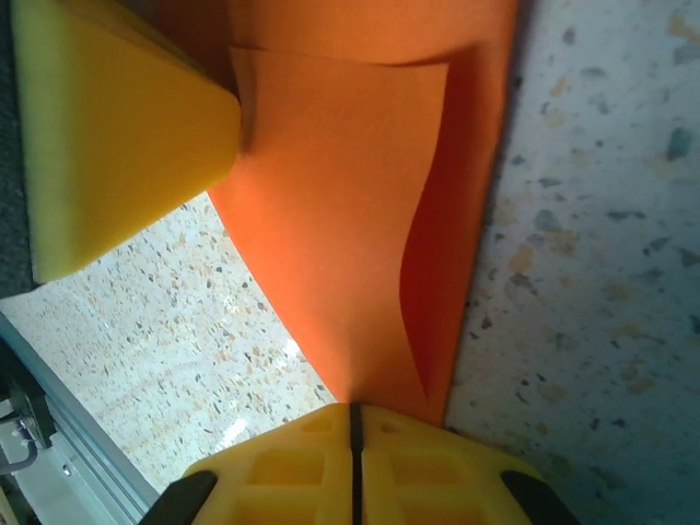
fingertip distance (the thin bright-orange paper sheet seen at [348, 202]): 50 millimetres
